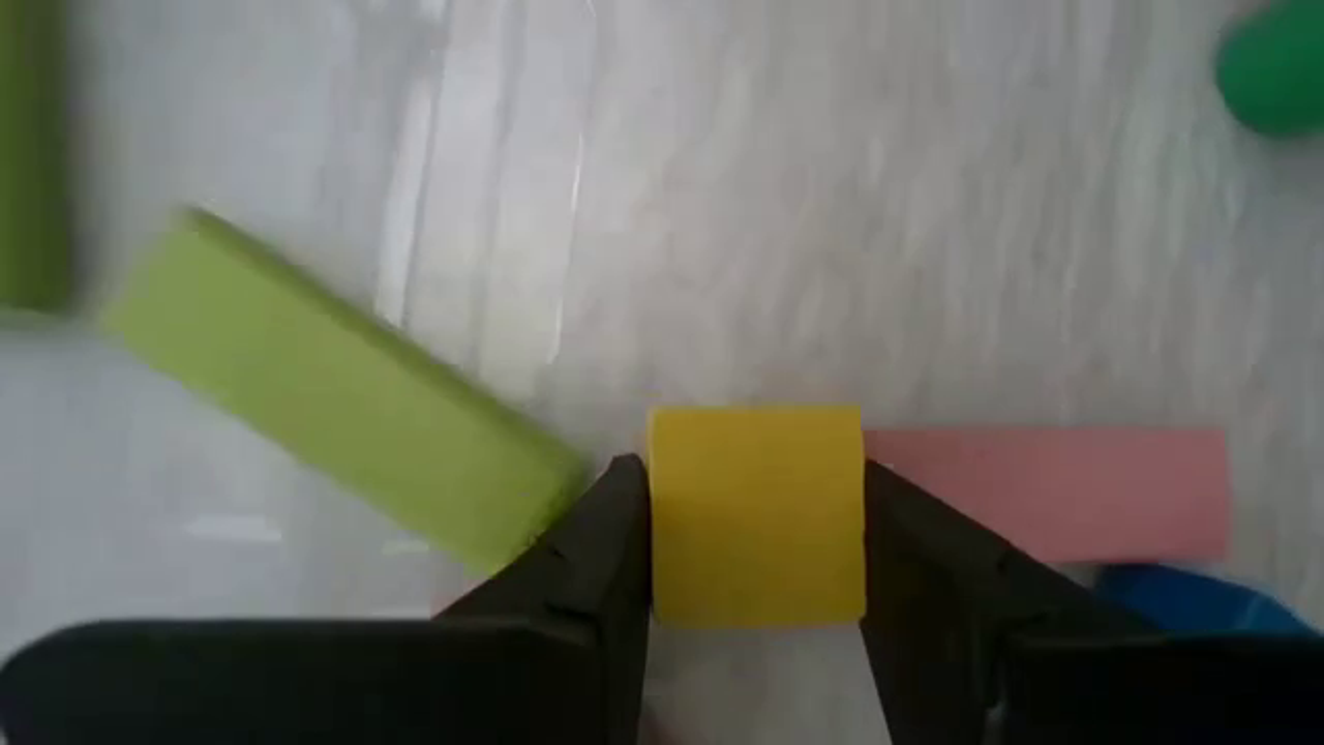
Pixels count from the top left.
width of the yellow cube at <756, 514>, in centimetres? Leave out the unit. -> 2.9
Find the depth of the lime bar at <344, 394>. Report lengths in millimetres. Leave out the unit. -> 106
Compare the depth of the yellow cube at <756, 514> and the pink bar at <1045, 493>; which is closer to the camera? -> yellow cube
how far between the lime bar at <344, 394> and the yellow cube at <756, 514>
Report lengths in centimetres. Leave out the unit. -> 6.7
